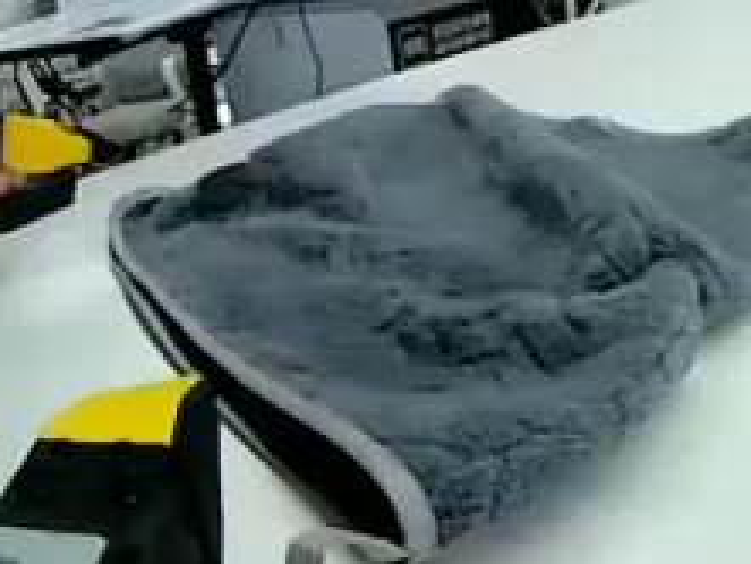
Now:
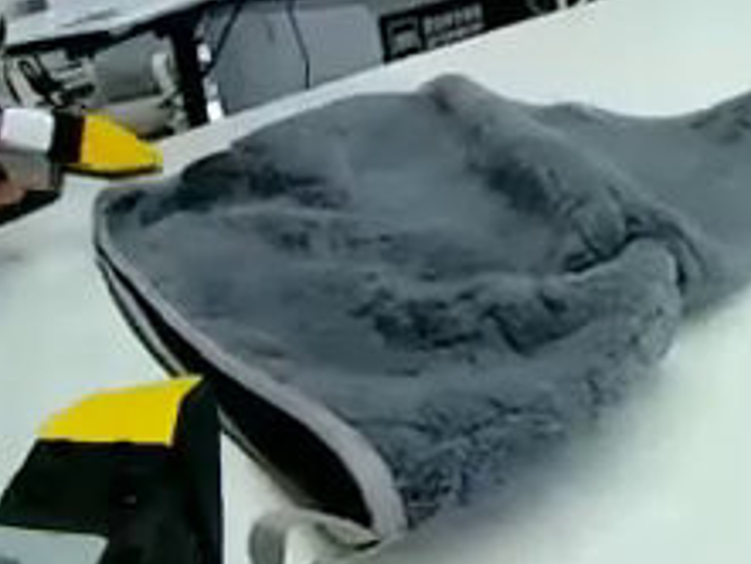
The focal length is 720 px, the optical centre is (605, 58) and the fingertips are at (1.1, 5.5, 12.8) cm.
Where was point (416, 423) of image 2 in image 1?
[446, 442]
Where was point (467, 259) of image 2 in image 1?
[488, 276]
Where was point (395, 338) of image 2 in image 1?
[417, 353]
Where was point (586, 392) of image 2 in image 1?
[612, 411]
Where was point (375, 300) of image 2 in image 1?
[397, 316]
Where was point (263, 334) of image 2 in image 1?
[285, 348]
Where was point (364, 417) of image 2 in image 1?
[394, 436]
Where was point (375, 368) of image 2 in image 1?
[398, 384]
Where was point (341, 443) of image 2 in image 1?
[373, 462]
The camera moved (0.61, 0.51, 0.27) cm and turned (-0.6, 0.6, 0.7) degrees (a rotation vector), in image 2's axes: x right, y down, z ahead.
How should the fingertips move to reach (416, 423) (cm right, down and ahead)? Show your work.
In image 1: (446, 442)
Lens distortion: too large to triangulate
Depth by eye ≈ 15.1 cm
Right of the camera ≈ -4.5 cm
Down from the camera ≈ 8.7 cm
From the fingertips = (right, down, depth) - fingertips = (-4.5, 8.7, 15.1) - (1.1, 5.5, 12.8) = (-5.6, 3.2, 2.3) cm
Between the fingers? no
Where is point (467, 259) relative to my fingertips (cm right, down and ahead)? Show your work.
In image 1: (488, 276)
Lens distortion: too large to triangulate
Depth by eye ≈ 26.9 cm
Right of the camera ≈ -5.4 cm
Down from the camera ≈ 7.9 cm
From the fingertips = (right, down, depth) - fingertips = (-5.4, 7.9, 26.9) - (1.1, 5.5, 12.8) = (-6.5, 2.4, 14.1) cm
Between the fingers? no
